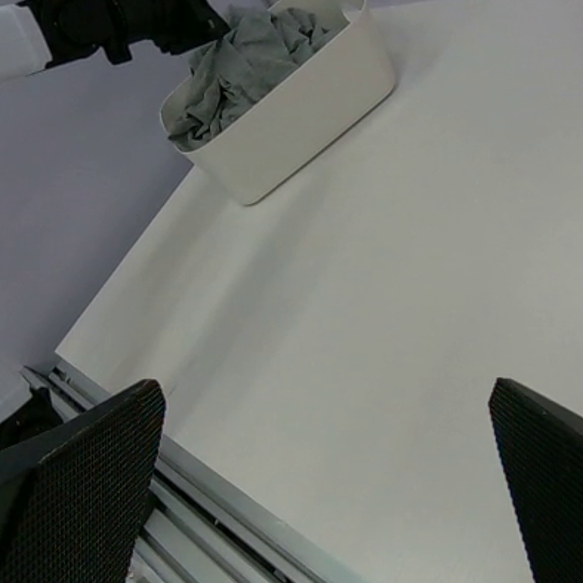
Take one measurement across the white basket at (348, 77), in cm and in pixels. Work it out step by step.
Real size ≈ 27.2 cm
Edges: (195, 163), (371, 16)
Apparent size = √((371 - 195)² + (163 - 16)²) = 229 px
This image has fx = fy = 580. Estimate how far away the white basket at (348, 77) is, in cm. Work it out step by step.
Distance from the camera = focal length · real size / apparent size = 580 · 27.2 / 229 = 68.9 cm
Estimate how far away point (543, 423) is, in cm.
11.3
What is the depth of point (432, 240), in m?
0.58
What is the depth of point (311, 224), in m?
0.69
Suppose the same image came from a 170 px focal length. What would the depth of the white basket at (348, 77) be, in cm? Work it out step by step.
Distance from the camera = focal length · real size / apparent size = 170 · 27.2 / 229 = 20.2 cm
